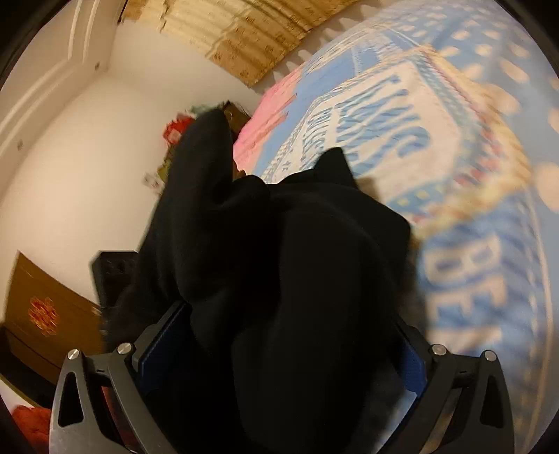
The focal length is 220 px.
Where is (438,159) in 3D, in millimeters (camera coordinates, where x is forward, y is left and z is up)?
(102, -102, 52)

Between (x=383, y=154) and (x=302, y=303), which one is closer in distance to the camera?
(x=302, y=303)

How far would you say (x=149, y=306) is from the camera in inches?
3.73

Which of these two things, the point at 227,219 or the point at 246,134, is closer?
the point at 227,219

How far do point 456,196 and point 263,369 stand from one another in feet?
0.41

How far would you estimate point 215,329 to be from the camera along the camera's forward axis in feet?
0.26

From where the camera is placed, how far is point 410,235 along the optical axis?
99 millimetres

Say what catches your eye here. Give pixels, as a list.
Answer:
- brown cabinet [45,314]

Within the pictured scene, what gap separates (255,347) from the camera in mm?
73

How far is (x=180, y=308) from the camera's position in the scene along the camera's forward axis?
89 millimetres

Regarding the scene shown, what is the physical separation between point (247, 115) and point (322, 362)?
2346 mm

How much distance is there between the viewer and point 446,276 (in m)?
0.08

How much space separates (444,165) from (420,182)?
2.1cm

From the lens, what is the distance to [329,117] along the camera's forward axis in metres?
0.26

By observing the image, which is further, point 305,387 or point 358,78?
point 358,78

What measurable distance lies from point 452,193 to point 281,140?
1.165ft

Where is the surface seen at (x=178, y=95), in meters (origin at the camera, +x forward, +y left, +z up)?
(1.814, 1.164, 1.654)

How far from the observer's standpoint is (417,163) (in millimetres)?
117
